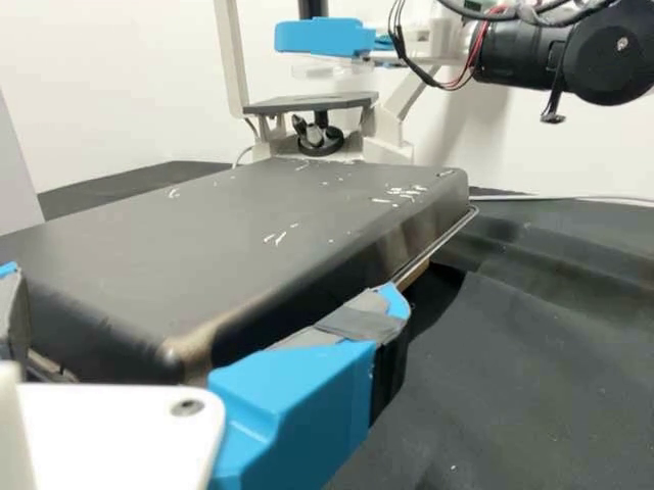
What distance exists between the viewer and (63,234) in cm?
34.6

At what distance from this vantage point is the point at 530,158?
0.719 meters

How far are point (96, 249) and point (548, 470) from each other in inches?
12.08

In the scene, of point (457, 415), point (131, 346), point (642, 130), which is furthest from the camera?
point (642, 130)

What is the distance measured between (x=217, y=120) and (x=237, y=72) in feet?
1.110

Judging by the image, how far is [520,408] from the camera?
0.296 meters

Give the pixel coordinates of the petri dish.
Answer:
(329, 70)

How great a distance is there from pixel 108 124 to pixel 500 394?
3.387 feet

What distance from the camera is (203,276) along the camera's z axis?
0.259 metres

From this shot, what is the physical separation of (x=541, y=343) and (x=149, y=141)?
1.009 metres

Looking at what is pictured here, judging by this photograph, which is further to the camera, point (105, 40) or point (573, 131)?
point (105, 40)

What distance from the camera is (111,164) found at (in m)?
1.079

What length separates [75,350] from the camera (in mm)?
248

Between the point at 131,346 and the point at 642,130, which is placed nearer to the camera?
the point at 131,346

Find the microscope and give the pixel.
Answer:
[312,106]

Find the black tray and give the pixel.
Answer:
(254,221)

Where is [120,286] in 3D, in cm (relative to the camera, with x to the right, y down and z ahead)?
(-11.4, 2.2, 25.6)

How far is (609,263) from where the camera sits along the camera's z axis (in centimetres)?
45.8

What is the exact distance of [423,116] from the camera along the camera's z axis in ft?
2.657

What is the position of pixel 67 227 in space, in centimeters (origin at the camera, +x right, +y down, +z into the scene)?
(-20.0, -1.5, 36.1)
